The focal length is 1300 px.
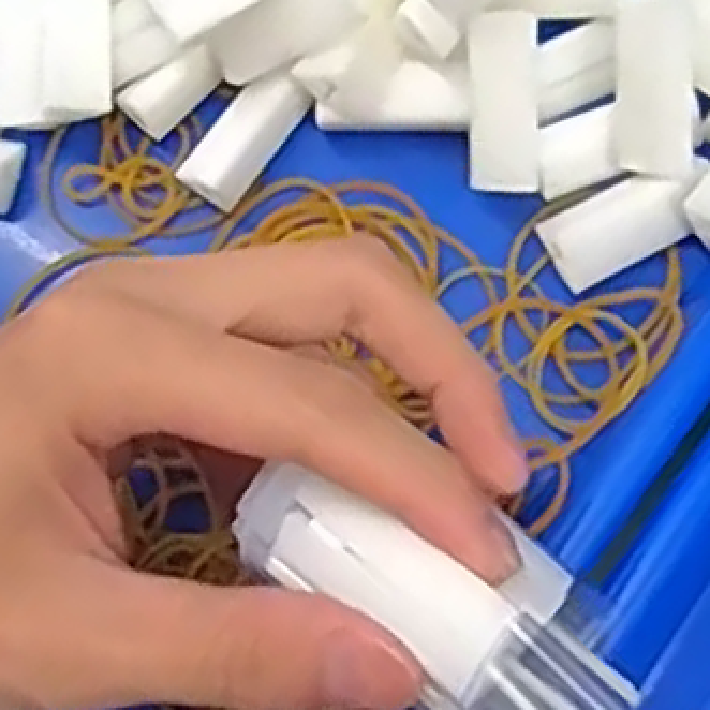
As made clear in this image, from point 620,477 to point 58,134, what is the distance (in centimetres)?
17.6

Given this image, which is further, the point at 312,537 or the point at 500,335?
the point at 500,335

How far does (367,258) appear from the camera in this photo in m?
0.249

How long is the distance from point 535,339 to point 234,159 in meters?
0.090

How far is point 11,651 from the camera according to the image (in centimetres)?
22.9

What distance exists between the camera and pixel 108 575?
230mm

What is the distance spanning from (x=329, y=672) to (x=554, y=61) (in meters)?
0.180

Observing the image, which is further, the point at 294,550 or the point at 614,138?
the point at 614,138

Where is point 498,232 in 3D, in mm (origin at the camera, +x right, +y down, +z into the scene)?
(38, -32, 342)

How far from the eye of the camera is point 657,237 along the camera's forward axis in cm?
33.0

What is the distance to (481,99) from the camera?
1.062ft

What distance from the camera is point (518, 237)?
0.337 metres

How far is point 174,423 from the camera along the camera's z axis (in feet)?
0.725

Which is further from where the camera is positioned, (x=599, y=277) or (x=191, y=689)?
(x=599, y=277)

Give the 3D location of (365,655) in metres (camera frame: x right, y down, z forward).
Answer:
(0.002, 0.049, 0.222)

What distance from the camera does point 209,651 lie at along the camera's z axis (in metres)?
0.226

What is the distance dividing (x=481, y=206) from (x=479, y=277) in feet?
0.068

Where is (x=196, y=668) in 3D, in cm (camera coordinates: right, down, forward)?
(-2.7, 5.2, 22.7)

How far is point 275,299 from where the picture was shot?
0.246 meters

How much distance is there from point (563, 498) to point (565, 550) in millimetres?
12

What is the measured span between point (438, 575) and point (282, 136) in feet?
0.496
